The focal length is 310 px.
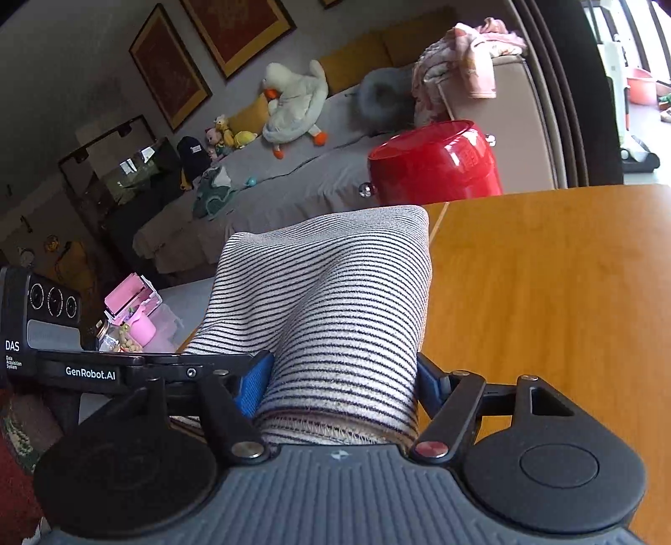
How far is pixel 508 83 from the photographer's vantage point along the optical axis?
53.4cm

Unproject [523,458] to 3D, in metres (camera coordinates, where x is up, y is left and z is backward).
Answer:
(-0.036, -0.038, -0.048)

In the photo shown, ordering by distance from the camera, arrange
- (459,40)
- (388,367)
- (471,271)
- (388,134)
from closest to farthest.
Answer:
(388,367), (471,271), (459,40), (388,134)

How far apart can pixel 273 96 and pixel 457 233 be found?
1875mm

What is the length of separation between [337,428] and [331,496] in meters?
0.04

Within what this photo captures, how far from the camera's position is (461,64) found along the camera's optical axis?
54.8cm

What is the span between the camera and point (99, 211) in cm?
211.7

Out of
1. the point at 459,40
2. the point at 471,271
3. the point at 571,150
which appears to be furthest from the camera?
the point at 571,150

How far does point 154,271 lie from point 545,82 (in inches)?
103.26

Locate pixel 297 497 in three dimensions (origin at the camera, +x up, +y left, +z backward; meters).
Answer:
(-0.035, 0.007, -0.043)

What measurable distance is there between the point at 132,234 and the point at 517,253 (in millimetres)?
2657

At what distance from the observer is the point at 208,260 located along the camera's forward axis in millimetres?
1640

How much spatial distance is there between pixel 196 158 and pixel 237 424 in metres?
2.58

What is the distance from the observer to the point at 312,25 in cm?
128.6

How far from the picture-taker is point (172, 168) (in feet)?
7.93

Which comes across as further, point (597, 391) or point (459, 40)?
point (459, 40)

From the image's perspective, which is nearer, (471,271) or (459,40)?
(471,271)

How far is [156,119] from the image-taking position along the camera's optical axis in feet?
7.43

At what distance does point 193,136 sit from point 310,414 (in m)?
2.79

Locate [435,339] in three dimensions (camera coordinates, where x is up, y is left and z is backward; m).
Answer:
(-0.035, -0.062, -0.194)

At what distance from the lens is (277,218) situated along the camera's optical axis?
3.936ft

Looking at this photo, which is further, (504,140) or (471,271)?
(504,140)

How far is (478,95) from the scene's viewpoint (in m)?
0.56
